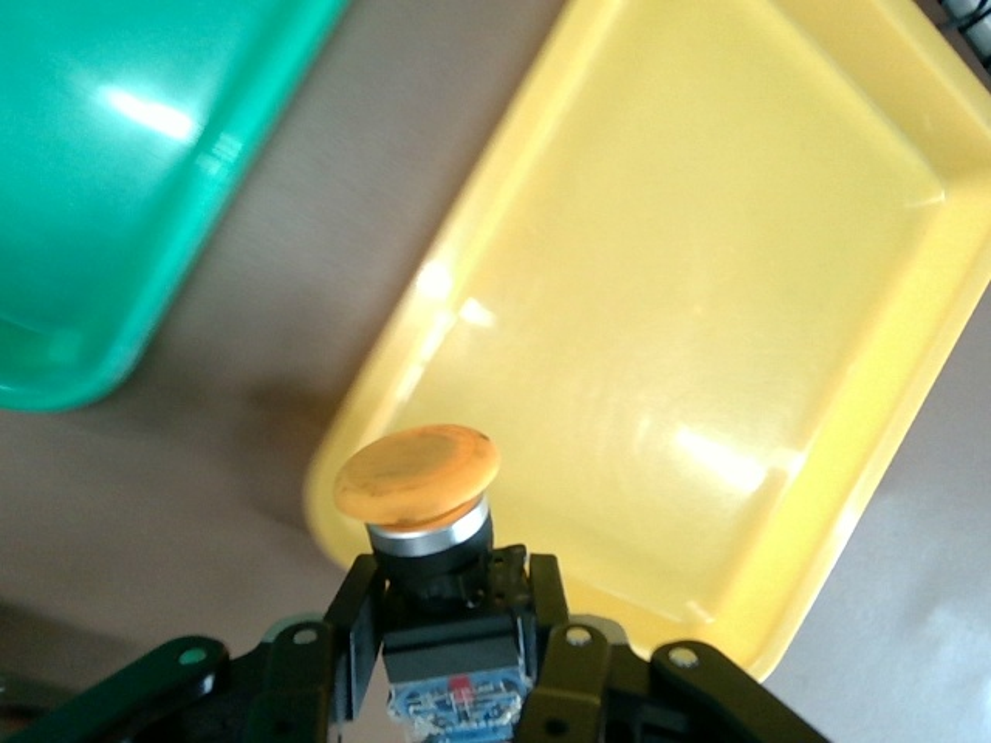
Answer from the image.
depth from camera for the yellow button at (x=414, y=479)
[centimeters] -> 13.7 cm
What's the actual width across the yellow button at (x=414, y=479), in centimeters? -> 3.9 cm
